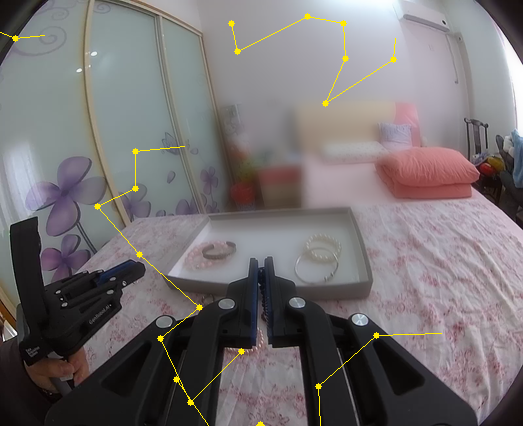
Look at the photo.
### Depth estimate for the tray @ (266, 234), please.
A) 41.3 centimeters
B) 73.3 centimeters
A

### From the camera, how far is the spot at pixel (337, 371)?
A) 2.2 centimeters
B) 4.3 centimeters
B

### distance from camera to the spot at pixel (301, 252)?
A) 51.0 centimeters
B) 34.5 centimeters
B

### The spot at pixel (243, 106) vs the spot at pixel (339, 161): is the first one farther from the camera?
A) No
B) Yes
B

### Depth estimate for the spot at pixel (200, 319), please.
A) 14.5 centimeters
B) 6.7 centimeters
B

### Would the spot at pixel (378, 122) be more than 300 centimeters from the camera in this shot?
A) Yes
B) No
B

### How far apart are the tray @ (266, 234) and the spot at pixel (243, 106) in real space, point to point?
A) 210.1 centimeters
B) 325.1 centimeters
A

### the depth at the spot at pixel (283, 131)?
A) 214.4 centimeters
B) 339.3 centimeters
A

